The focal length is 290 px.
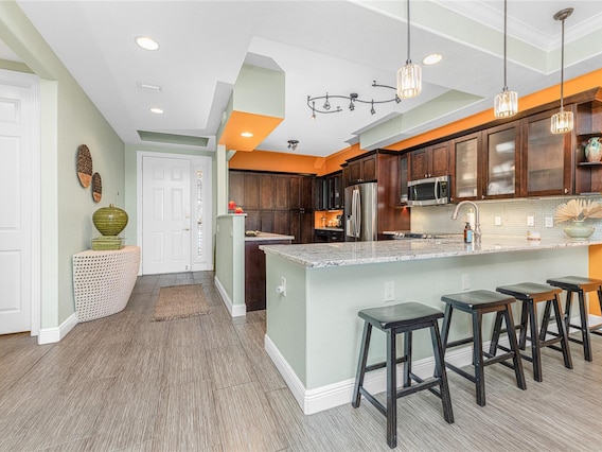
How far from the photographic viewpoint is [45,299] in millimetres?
2624

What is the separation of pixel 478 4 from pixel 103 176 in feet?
15.3

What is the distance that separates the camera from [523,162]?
10.5ft

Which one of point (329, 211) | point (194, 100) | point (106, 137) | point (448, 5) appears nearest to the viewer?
point (448, 5)

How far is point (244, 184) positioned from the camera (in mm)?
6726

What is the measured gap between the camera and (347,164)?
5978 mm

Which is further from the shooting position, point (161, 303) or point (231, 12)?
point (161, 303)

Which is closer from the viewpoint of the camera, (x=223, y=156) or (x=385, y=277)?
(x=385, y=277)

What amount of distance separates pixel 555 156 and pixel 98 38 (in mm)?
4238

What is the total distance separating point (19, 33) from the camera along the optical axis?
2.02 metres

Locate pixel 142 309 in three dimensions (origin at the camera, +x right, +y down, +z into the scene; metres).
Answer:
(-1.94, 1.02, 3.62)

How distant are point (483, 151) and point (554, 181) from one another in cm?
91

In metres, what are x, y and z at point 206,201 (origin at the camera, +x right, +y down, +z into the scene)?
(-1.96, -0.51, 6.10)

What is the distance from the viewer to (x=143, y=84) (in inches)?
122

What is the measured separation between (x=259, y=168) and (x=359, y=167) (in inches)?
105

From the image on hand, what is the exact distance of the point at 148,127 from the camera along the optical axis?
4.59m

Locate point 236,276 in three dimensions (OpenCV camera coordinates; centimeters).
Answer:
(-75, 59, 347)

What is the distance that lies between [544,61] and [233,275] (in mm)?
3938

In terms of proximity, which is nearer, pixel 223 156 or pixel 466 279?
pixel 466 279

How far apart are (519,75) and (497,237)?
5.77 feet

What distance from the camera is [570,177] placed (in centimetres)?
278

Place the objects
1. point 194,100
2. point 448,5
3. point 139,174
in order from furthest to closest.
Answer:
point 139,174 > point 194,100 > point 448,5

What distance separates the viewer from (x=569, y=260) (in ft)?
9.49
